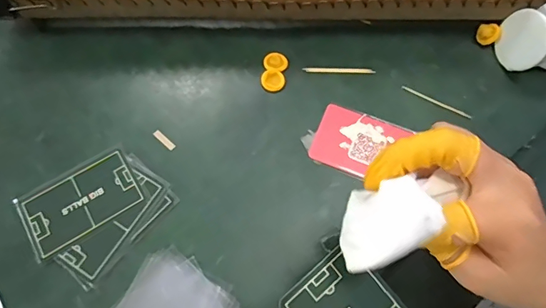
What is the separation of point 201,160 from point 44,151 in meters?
0.126

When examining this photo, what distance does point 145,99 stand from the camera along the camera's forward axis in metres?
0.368

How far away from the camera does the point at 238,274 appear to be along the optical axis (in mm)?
316

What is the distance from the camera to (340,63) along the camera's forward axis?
1.273 feet

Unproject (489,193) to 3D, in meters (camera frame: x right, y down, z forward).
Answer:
(0.108, 0.019, 0.220)

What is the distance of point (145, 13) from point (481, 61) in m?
0.308

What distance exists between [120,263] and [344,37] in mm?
269

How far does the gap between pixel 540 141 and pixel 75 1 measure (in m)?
0.417

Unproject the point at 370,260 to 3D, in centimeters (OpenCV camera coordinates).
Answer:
(4.6, 4.9, 21.1)

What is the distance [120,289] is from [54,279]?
4.7 cm

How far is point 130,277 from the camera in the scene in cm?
31.6

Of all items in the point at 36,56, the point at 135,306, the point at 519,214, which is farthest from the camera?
the point at 36,56

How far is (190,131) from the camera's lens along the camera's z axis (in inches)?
14.17

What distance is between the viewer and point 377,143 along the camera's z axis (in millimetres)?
360

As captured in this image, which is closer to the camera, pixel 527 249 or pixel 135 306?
pixel 527 249

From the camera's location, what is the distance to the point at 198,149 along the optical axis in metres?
0.353

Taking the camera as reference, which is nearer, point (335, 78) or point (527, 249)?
point (527, 249)

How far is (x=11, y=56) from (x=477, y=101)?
417 mm

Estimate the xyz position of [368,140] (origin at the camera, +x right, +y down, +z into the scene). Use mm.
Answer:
(80, -12, 361)

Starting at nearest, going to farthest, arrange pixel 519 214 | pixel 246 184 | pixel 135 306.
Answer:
pixel 519 214 → pixel 135 306 → pixel 246 184

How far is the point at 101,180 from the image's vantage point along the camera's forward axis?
0.341 m

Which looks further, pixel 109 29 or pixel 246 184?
pixel 109 29

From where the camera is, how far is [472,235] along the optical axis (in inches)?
8.29
